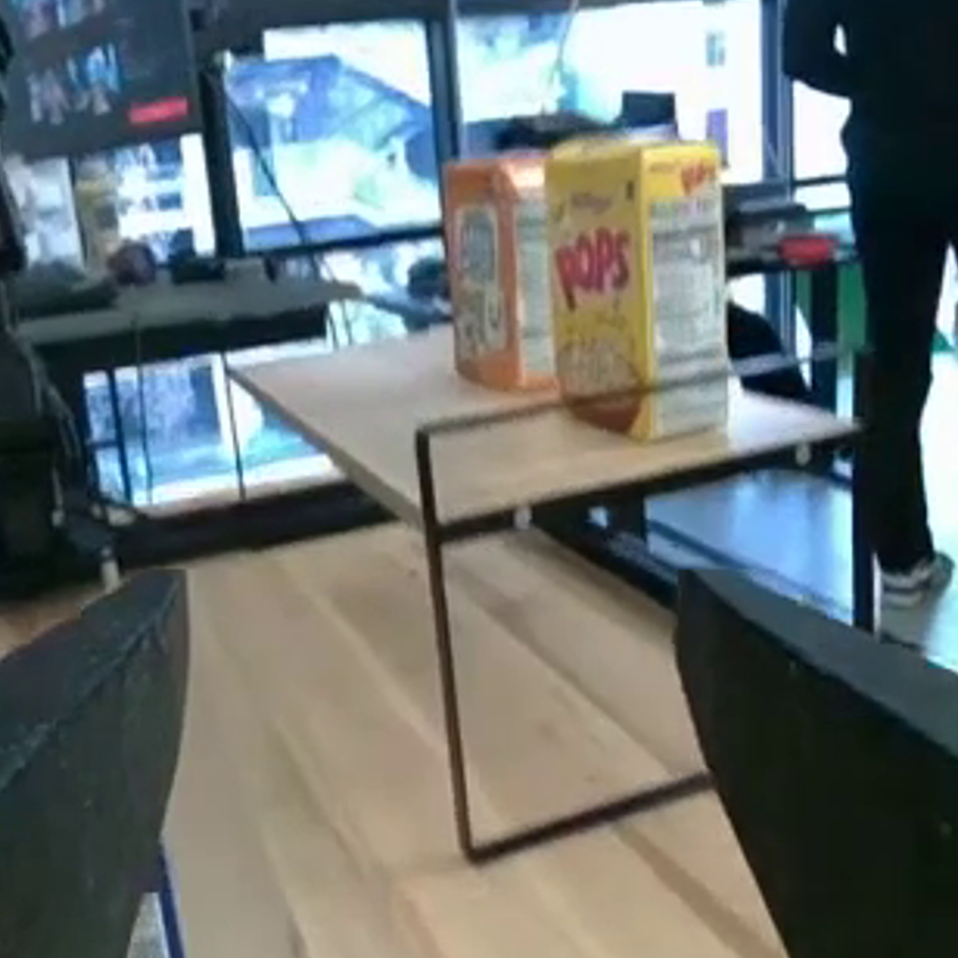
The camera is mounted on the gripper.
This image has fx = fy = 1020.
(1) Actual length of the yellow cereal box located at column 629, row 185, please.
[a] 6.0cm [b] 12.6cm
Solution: b
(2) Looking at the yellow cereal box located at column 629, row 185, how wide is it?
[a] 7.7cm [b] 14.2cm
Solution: a
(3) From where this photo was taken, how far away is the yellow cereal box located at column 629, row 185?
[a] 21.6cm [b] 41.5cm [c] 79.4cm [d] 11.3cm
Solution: b
